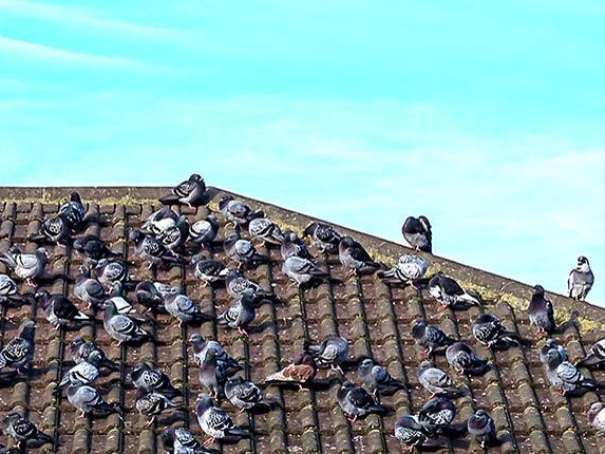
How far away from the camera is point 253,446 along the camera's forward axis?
650 inches

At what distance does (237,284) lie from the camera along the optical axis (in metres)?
19.6

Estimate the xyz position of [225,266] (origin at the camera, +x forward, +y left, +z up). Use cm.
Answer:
(2050, 90, -46)

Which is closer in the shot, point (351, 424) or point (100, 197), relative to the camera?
point (351, 424)

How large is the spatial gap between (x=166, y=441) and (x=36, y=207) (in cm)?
644

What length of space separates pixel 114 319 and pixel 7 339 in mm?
1157

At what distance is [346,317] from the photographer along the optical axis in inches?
767

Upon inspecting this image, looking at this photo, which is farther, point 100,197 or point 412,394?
point 100,197

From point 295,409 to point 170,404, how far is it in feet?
4.03

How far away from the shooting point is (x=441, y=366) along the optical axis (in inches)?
724

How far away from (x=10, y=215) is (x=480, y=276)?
584cm

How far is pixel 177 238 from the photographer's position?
20.8 metres

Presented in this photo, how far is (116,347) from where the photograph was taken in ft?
60.6

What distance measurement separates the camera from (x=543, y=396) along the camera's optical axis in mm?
17863

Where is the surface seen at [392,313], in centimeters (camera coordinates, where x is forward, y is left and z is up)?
(1958, -99, -95)

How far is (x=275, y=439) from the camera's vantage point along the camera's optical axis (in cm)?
1656

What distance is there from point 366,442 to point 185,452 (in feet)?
5.85

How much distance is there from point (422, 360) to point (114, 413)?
11.3ft

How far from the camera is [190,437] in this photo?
16.3 meters

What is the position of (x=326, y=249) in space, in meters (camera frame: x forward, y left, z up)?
(21.06, -0.29, -0.27)
